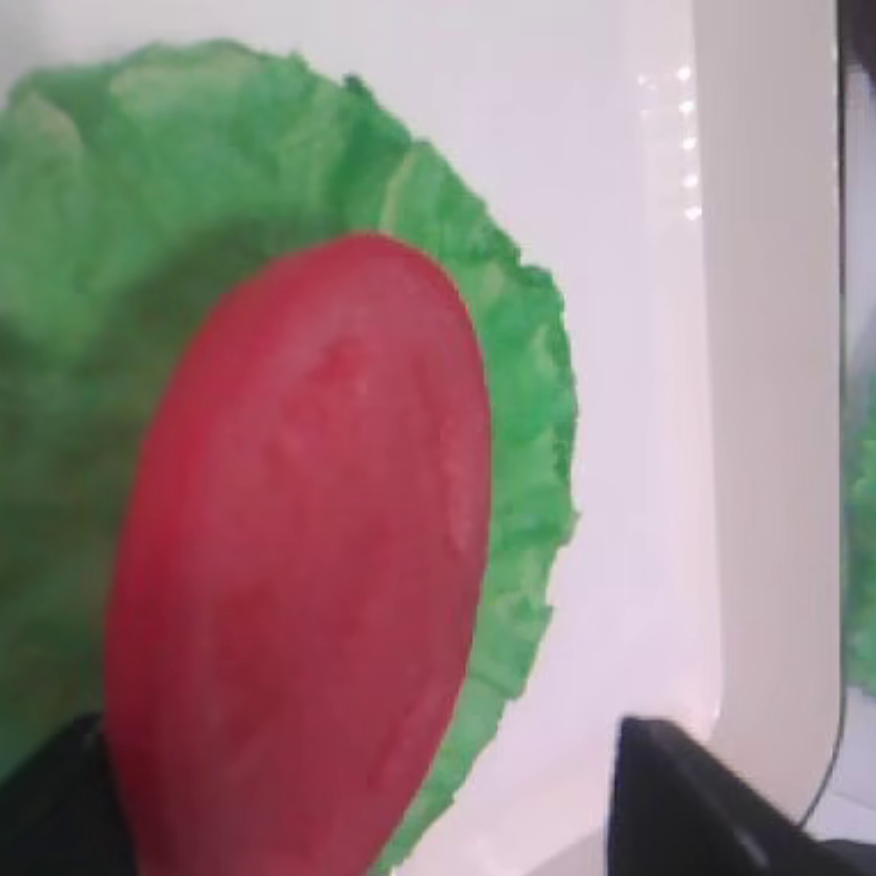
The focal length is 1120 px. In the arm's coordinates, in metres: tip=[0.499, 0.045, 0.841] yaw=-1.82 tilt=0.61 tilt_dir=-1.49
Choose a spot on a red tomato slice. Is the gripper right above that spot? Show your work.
Red tomato slice: pixel (301, 599)
Where the gripper would land: (356, 745)
Error right in the image ~ -0.008 m
Error up in the image ~ 0.019 m
Image right, in the arm's axes = (cos(yaw), sin(yaw)) = (cos(-1.82), sin(-1.82)) = (-0.247, -0.969)
Image up, in the arm's axes = (-sin(yaw), cos(yaw)) = (0.969, -0.247)
Move = error right * image right + error up * image up = -0.008 * (-0.247, -0.969) + 0.019 * (0.969, -0.247) = (0.020, 0.003) m
Goal = tip + move = (0.499, 0.045) + (0.020, 0.003) = (0.519, 0.048) m
Distance to move = sqrt(0.020**2 + 0.003**2) = 0.02022 m
Lined up (within 0.02 m)? 0.02022 >= 0.02, so no
